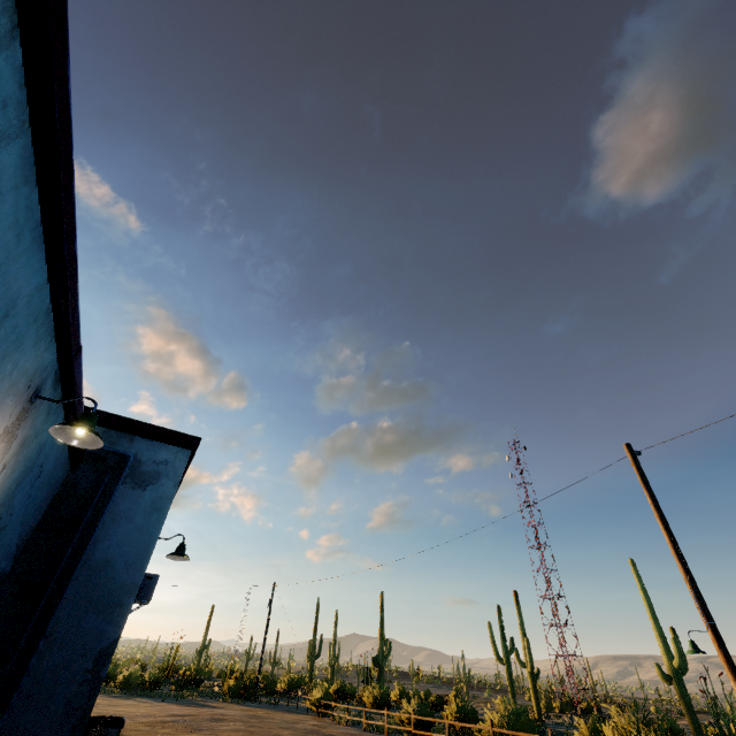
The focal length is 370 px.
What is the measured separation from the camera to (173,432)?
6887mm

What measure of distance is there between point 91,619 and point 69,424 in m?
3.51

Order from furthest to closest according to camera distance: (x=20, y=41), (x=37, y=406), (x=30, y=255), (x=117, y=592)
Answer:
1. (x=117, y=592)
2. (x=37, y=406)
3. (x=30, y=255)
4. (x=20, y=41)

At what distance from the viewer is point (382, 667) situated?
36.4m

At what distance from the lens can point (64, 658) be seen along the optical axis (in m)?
4.76

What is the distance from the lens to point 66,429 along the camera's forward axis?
3.61 m

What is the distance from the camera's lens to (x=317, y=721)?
69.9 ft

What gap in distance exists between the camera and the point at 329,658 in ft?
164

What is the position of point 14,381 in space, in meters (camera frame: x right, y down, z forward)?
(-2.99, 0.11, 3.11)

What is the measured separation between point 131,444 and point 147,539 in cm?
167

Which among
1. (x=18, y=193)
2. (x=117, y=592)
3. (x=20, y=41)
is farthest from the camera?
(x=117, y=592)

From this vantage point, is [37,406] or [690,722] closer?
[37,406]

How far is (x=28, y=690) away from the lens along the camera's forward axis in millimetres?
4469

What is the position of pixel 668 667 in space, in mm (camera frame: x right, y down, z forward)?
(19536, 19461, 23906)

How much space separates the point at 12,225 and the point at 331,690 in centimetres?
4761

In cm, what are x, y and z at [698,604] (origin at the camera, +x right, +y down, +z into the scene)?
(755, 540, 841)

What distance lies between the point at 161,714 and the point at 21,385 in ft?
72.6

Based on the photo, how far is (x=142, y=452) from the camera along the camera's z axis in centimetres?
652

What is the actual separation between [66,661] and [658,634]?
3426 cm

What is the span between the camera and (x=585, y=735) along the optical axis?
19891 millimetres

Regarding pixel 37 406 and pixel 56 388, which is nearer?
pixel 37 406

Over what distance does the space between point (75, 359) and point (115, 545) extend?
3.34 metres
